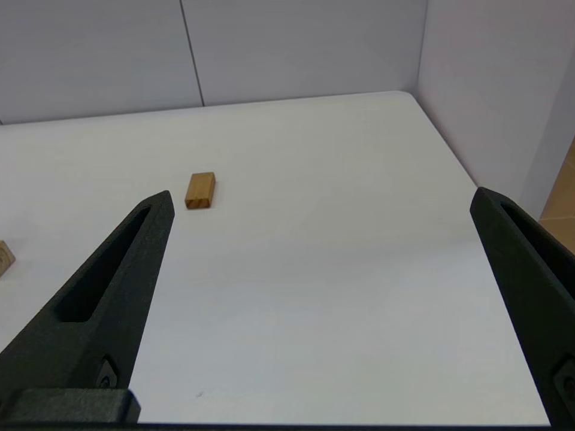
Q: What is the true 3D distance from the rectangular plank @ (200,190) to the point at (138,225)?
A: about 36.1 cm
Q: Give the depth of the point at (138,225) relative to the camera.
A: about 10.6 cm
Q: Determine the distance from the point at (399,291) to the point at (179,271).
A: about 20.6 cm
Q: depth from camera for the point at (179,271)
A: about 37.5 cm
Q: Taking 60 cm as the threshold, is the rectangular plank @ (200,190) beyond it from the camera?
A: no
